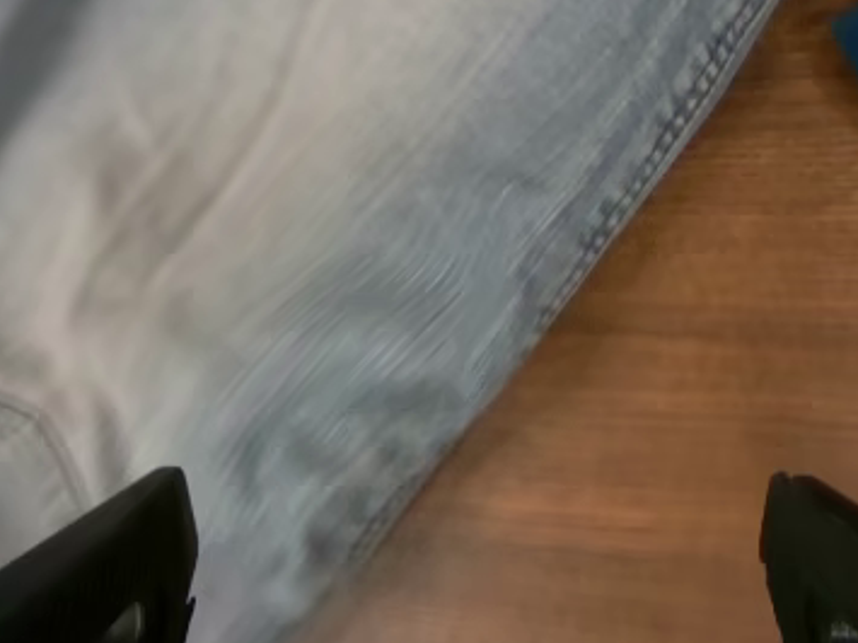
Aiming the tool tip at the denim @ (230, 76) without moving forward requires 76 mm left and 16 mm up.
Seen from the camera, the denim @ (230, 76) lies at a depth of 222 mm.
